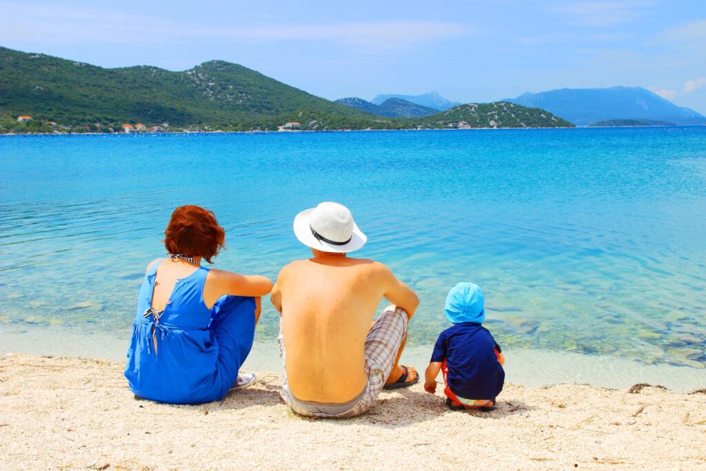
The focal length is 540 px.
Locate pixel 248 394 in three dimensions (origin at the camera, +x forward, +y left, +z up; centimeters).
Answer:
(409, 79, -120)

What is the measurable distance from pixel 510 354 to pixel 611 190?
16506 mm

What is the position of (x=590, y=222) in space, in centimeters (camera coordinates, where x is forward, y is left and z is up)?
(1314, -577, 32)

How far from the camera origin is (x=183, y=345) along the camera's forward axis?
11.5 feet

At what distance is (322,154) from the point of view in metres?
46.0

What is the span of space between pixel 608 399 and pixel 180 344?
10.7ft

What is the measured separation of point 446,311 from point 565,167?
95.4 feet

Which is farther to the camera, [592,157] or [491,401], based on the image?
[592,157]

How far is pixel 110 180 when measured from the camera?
24.1m

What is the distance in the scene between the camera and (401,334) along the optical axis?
3.87 m

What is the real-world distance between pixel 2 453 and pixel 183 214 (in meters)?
1.64

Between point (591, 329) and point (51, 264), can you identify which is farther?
point (51, 264)

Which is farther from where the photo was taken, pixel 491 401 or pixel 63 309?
pixel 63 309

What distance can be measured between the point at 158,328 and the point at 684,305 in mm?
6400

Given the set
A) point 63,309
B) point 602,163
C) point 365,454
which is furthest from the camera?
point 602,163

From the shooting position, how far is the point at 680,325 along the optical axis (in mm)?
6227

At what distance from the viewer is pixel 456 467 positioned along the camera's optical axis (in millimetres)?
2707

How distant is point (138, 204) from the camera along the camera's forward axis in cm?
1645

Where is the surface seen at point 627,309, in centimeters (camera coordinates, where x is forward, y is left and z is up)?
(676, -342, -93)

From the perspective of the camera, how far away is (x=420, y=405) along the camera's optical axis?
12.9 ft

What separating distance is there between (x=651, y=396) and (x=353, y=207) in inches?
489

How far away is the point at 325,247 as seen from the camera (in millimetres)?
3391

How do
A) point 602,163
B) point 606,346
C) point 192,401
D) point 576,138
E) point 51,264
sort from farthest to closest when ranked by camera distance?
point 576,138 > point 602,163 > point 51,264 > point 606,346 > point 192,401
